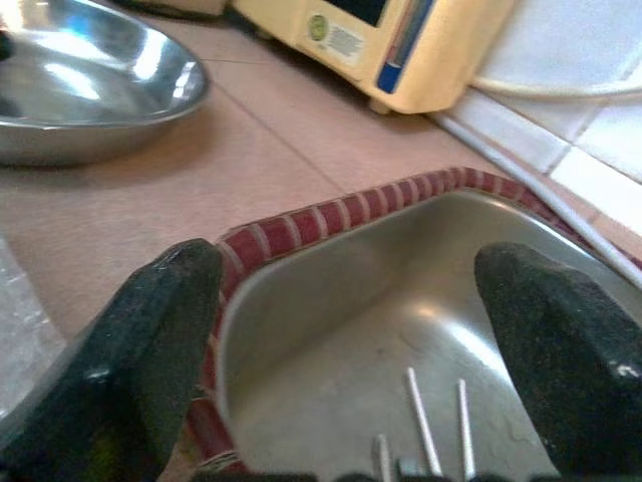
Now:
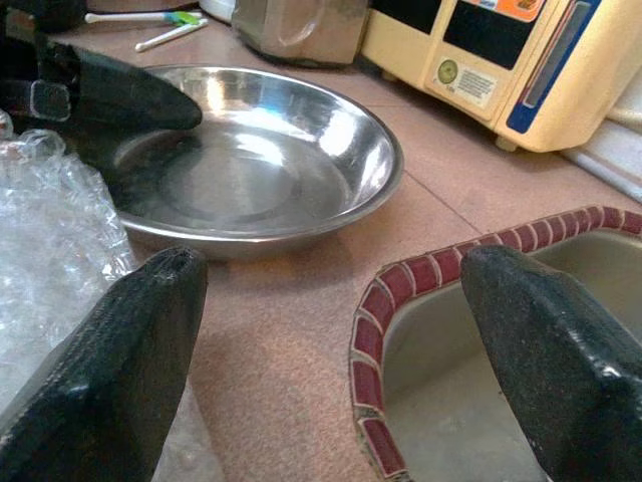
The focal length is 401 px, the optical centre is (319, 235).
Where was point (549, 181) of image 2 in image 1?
[417, 143]
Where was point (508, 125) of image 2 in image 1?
[377, 85]
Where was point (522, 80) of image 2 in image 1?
[387, 39]
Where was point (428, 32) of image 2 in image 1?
out of view
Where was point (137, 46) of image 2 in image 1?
out of view
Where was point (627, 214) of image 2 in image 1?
[484, 174]
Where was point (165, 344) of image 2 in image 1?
on the gripper
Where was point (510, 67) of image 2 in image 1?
[376, 25]
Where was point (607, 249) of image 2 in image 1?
[468, 207]
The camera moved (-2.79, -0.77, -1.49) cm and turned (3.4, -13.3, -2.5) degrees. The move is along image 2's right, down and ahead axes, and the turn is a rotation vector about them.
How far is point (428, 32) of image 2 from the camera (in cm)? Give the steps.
Match in image 1: out of view, so can't triangulate
Depth by eye ~ 34.4 cm
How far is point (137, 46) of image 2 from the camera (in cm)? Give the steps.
Match in image 1: out of view, so can't triangulate
Depth by eye ~ 33.6 cm
